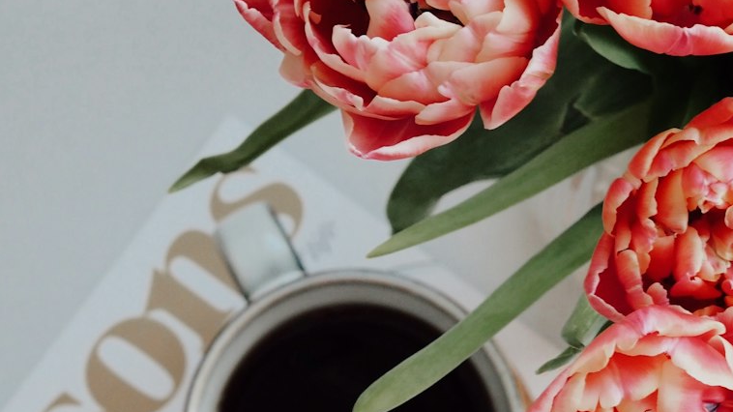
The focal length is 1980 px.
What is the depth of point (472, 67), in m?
0.351
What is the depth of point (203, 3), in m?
0.587
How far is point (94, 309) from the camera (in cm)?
56.8
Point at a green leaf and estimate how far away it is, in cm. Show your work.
Location: (528, 176)
Edges: (368, 253), (647, 114)
Apparent span = √((647 - 368)² + (253 - 114)²) = 312 px
Actual span ≈ 6.5 cm
Distance = focal length × actual span / apparent span = 1980 × 6.5 / 312 = 41.2 cm
